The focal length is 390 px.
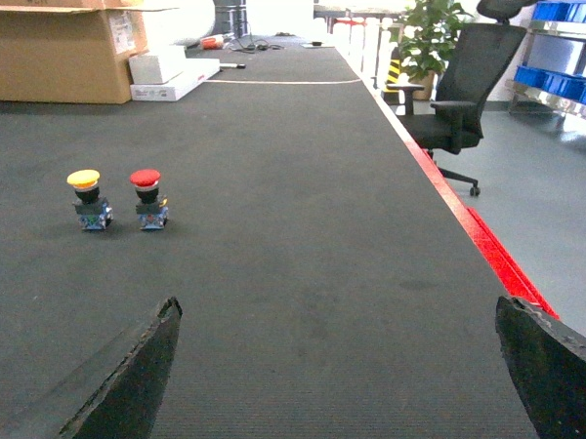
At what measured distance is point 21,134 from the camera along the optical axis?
921mm

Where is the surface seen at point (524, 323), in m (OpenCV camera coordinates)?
(0.052, 0.024, 0.087)

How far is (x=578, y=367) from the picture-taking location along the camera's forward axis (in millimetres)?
74

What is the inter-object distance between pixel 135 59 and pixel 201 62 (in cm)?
40.8

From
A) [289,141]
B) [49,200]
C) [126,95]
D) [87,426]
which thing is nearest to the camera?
[87,426]

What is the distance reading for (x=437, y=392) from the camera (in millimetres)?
326

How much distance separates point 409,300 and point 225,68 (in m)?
1.503

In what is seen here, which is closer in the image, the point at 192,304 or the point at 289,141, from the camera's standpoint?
the point at 192,304

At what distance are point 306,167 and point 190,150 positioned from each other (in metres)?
0.256

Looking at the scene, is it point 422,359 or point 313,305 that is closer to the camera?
point 422,359

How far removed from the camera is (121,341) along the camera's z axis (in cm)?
8.2

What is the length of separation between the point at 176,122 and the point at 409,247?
724 mm

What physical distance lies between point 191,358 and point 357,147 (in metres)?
0.621

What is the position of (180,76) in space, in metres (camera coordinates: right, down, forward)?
(-0.363, -0.461, 1.276)

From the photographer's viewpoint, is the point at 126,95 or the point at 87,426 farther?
the point at 126,95

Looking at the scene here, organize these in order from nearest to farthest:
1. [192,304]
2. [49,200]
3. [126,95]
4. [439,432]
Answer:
1. [439,432]
2. [192,304]
3. [49,200]
4. [126,95]

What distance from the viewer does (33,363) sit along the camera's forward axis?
0.353m

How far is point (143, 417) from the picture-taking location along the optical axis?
0.083m

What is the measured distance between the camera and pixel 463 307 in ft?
1.361

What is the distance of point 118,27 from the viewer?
3.604ft

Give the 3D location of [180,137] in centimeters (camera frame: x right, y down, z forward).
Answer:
(-25.9, -19.0, 91.1)

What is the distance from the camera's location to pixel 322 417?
1.014 feet

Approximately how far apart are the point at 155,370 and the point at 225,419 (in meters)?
0.256
